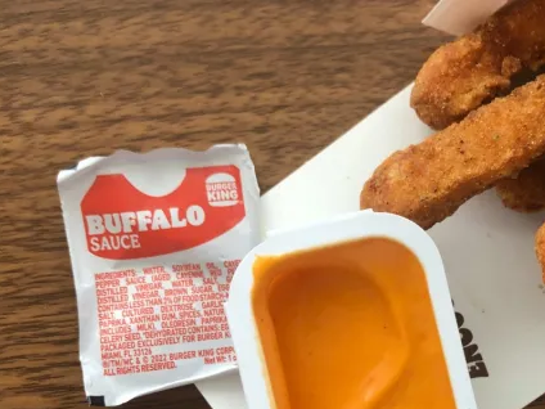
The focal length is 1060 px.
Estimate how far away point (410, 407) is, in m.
0.23
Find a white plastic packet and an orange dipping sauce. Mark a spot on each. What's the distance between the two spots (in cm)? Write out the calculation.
White plastic packet: pixel (156, 263), depth ≈ 25.6 cm
Orange dipping sauce: pixel (355, 362), depth ≈ 23.5 cm
Offset across the image ≈ 5.3 cm
Depth offset = 25.6 − 23.5 = 2.1 cm
Total distance = √(offset across the image² + depth offset²) = √(5.3² + 2.1²) = 5.7 cm
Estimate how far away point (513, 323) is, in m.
0.26
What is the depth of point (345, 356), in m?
0.23
